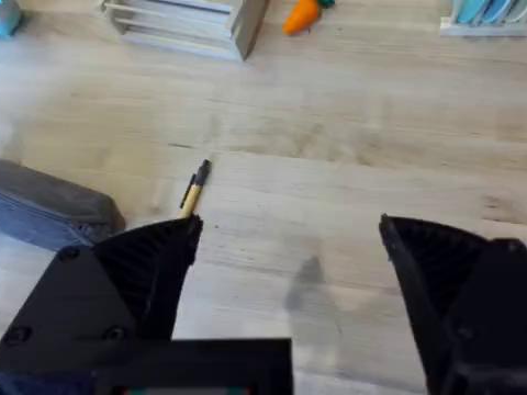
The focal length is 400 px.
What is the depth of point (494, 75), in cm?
47.0
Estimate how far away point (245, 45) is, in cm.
51.4
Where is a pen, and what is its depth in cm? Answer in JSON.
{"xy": [194, 189], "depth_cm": 47.3}
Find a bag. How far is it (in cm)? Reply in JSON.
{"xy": [20, 203], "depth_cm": 41.4}
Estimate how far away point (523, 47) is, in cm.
47.5
